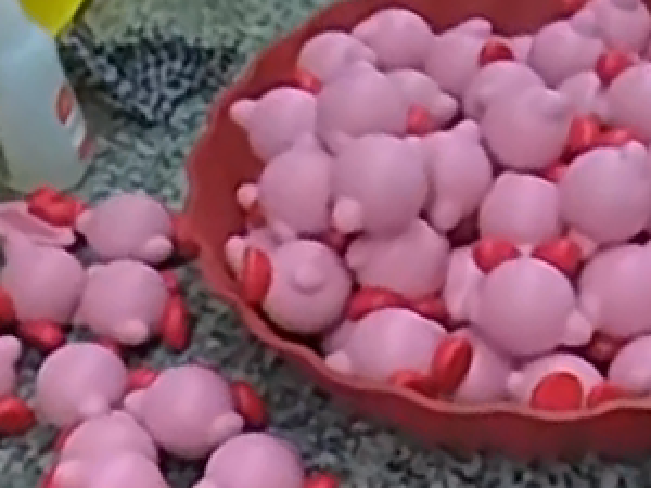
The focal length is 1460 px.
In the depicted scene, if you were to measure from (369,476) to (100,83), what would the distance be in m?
0.24

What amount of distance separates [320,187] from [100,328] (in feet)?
0.32

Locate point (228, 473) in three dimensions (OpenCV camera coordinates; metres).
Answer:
(-0.028, 0.067, 0.427)

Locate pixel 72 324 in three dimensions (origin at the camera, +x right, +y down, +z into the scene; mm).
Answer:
(-87, 28, 514)

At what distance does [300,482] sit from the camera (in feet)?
1.42

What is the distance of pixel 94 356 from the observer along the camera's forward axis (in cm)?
47.7

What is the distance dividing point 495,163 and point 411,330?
0.07 m

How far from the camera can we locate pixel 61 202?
0.56 m

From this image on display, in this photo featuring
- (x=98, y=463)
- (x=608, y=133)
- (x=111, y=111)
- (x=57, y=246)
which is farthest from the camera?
(x=111, y=111)

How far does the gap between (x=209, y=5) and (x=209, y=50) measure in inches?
2.83

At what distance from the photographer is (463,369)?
43.3 centimetres

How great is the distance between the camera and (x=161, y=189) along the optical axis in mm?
592

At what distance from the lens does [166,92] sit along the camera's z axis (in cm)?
63.0

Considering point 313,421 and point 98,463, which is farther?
point 313,421

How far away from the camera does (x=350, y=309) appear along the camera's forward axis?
0.45 m

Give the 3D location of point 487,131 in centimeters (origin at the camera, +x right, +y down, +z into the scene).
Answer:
(5.3, -3.7, 47.6)

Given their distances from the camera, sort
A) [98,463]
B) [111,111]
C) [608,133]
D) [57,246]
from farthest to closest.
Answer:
[111,111] → [57,246] → [608,133] → [98,463]

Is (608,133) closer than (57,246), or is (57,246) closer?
(608,133)

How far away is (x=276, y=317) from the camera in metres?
0.45

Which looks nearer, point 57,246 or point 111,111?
point 57,246

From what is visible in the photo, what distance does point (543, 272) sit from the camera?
0.44m

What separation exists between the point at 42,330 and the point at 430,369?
0.15 metres

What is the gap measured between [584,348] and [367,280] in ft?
0.23
